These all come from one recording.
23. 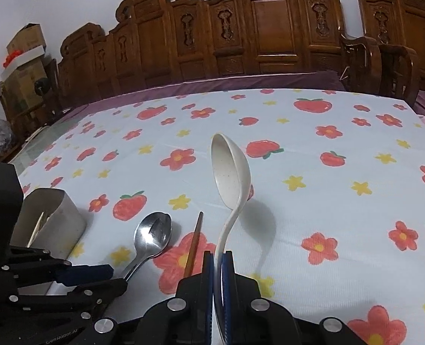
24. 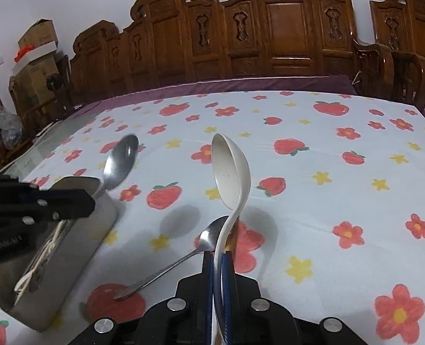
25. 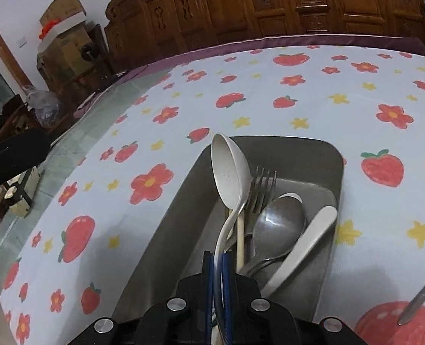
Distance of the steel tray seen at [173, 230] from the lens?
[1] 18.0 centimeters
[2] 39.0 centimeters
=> [1] 18.0 centimeters
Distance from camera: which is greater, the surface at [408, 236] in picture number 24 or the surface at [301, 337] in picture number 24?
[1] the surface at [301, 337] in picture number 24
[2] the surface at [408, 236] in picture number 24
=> [2] the surface at [408, 236] in picture number 24
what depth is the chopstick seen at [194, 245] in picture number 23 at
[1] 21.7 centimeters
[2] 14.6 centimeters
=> [1] 21.7 centimeters
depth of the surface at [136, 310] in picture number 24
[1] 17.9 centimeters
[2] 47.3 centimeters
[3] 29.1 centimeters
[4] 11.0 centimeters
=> [1] 17.9 centimeters
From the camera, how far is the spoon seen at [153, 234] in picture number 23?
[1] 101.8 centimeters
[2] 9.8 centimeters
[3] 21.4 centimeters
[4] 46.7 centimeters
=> [3] 21.4 centimeters
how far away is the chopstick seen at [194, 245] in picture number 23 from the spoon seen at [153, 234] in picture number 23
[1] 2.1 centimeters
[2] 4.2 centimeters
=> [2] 4.2 centimeters
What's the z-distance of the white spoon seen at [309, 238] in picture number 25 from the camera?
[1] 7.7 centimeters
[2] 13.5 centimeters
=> [2] 13.5 centimeters
